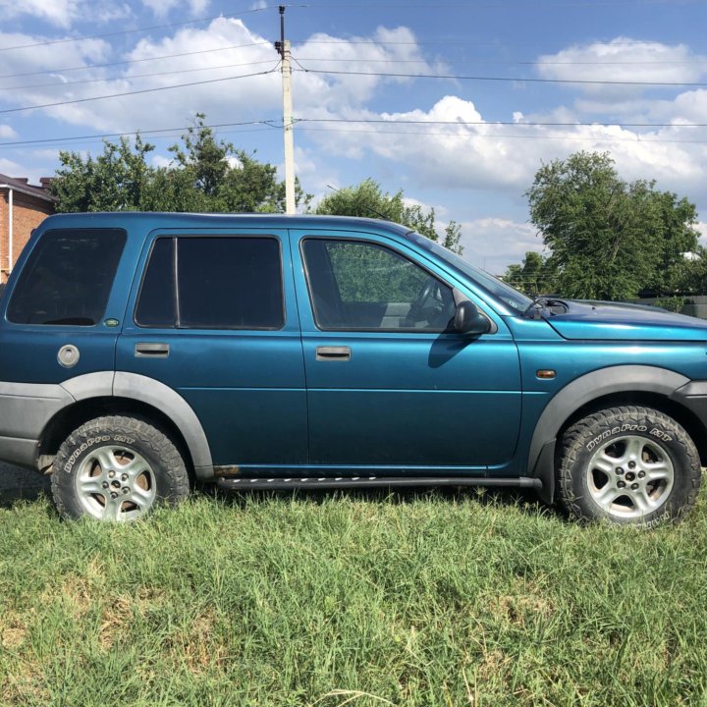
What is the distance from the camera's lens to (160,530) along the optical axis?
3381mm

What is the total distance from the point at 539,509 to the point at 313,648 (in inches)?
74.4

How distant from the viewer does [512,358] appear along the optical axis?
11.2 ft

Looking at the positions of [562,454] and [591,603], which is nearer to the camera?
[591,603]

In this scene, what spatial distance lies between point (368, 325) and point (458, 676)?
195 cm

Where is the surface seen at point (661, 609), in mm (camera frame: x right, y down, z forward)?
(1298, 1078, 2506)

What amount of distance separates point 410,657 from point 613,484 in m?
1.79

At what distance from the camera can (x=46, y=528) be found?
3.59 m

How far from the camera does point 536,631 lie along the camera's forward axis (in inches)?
94.6

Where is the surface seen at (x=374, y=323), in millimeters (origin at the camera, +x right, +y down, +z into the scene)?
(127, -180, 3570)

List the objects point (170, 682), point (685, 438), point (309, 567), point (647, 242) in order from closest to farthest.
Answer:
point (170, 682) → point (309, 567) → point (685, 438) → point (647, 242)

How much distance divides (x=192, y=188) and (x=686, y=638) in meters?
38.0

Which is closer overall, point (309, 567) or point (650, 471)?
point (309, 567)

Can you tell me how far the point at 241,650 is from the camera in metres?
2.38

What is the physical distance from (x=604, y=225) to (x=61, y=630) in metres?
36.4

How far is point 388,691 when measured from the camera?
214 cm

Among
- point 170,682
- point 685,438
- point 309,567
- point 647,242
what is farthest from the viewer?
point 647,242

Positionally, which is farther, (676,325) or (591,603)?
(676,325)

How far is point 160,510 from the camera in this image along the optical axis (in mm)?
3549

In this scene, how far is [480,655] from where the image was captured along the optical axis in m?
2.34

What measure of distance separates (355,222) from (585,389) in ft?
5.60

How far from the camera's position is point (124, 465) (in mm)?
3660

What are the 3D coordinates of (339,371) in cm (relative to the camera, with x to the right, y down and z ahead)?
(-8, 11, 346)
